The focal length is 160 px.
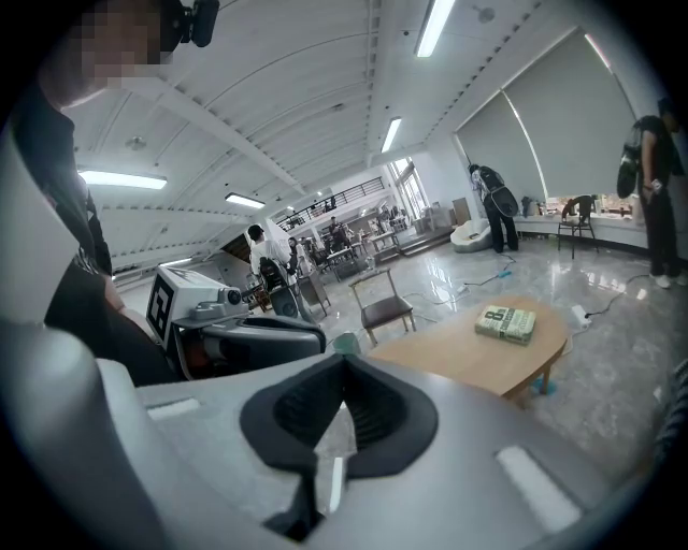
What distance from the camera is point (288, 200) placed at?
4231 mm

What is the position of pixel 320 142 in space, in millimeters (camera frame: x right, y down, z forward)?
(-420, -2414, 2500)

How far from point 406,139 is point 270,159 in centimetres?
343.2

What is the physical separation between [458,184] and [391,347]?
4610mm

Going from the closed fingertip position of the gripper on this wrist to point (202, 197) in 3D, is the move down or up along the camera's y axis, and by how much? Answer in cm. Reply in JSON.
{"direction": "up", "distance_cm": 147.9}

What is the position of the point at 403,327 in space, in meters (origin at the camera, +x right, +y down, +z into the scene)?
(0.658, 0.592, 1.678)

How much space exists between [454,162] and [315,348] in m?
4.98

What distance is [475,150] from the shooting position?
2489mm

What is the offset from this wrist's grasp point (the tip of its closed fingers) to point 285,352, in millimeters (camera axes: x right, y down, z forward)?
(-41, 12, 15)

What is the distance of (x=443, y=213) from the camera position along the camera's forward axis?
4418 mm

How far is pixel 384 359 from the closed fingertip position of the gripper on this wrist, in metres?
0.76

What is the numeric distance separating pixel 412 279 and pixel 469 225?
6.100 feet

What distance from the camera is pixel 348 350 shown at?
1.22 metres

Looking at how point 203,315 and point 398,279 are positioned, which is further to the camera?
point 398,279

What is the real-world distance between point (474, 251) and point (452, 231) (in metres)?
1.66

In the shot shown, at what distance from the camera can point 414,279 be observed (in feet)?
8.79

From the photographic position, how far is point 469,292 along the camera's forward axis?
163.4 cm

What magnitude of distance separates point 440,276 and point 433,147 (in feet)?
12.56

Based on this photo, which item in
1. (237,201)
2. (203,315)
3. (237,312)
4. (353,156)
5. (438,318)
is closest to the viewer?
(203,315)

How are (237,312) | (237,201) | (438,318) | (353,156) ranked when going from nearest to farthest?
(237,312) < (438,318) < (237,201) < (353,156)

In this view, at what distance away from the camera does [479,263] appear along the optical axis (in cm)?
210.6

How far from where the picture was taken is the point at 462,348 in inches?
22.66

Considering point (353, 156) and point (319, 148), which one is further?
point (353, 156)

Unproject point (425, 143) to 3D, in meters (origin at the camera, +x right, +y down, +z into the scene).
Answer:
(2.369, -3.792, 3.691)

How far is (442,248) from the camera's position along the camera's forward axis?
3.59 meters

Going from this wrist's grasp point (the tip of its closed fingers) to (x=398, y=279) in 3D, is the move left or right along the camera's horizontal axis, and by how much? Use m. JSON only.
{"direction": "right", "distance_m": 1.037}

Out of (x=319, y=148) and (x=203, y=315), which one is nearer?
(x=203, y=315)
